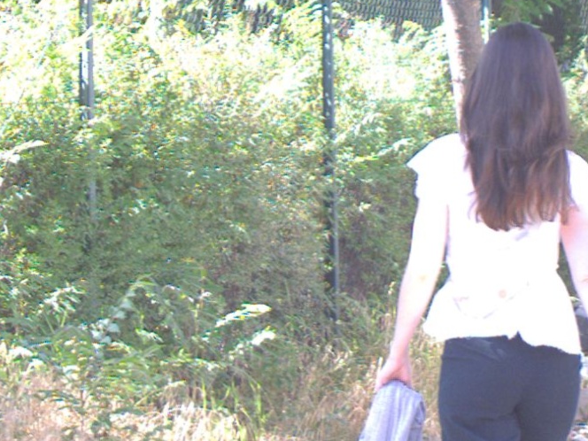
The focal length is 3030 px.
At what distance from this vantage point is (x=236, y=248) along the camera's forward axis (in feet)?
40.4

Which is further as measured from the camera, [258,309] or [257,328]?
[258,309]

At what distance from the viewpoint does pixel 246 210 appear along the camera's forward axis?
1226cm

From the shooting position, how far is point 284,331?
1297 cm

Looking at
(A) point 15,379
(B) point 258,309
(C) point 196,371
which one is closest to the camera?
(A) point 15,379

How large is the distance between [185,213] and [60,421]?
7.95ft

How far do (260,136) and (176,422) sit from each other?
2.73 meters

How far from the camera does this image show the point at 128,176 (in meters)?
11.5

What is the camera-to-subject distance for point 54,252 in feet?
35.9

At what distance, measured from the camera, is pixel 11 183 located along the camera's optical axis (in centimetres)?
1046

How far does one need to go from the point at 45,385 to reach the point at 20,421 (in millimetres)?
1272

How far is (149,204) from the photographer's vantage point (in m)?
11.6

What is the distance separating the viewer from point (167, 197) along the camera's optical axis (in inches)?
458

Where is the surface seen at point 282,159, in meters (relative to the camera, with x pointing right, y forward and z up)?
(-0.05, 12.95, 0.26)

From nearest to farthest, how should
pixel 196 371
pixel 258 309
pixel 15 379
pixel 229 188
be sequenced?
1. pixel 15 379
2. pixel 196 371
3. pixel 229 188
4. pixel 258 309

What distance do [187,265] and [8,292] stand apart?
1.20m

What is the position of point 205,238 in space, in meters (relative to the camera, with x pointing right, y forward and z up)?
(-0.35, 12.10, -0.07)

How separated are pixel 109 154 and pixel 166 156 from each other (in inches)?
28.6

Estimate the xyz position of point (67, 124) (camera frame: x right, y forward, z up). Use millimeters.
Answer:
(-832, 11160, 350)

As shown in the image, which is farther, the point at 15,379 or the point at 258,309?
the point at 258,309

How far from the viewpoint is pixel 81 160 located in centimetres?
1108

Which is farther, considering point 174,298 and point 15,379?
point 174,298

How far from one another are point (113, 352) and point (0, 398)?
64cm
